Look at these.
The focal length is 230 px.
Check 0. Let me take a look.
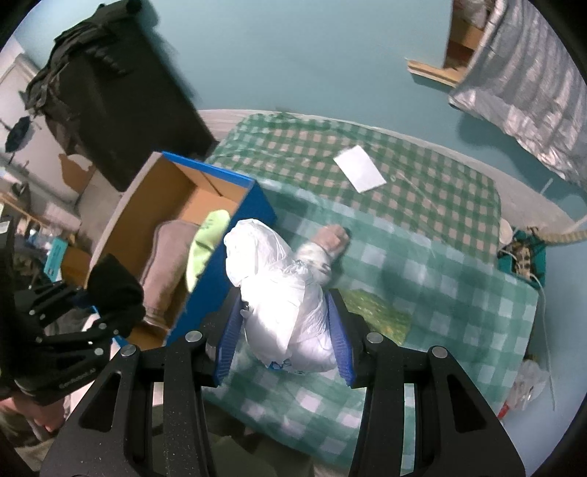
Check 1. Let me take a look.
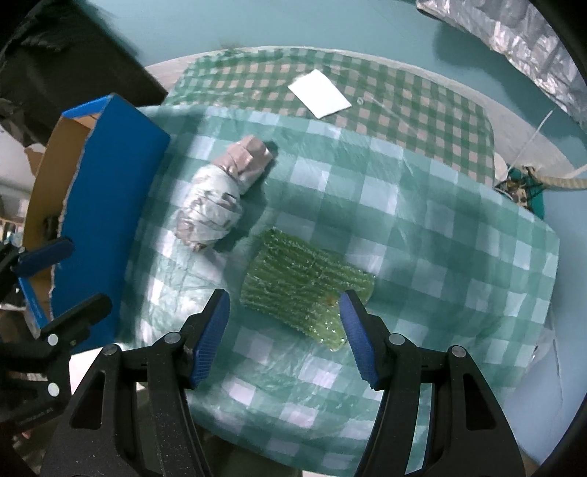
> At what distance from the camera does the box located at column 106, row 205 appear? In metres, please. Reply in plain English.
0.188 meters, roughly.
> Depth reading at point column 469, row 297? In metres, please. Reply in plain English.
Close to 0.165 meters.
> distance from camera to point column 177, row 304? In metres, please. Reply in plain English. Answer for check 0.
Close to 0.355 meters.
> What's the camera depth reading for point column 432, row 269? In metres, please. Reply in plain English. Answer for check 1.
Roughly 0.179 meters.
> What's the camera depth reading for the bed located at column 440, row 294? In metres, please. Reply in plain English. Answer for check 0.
Roughly 0.274 meters from the viewpoint.
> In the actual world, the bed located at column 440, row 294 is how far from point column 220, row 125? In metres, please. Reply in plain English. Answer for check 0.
Straight line: 1.236 meters.
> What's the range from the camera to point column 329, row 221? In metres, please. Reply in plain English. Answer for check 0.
Somewhere near 0.354 meters.
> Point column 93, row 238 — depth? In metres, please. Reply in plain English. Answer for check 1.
About 0.179 meters.
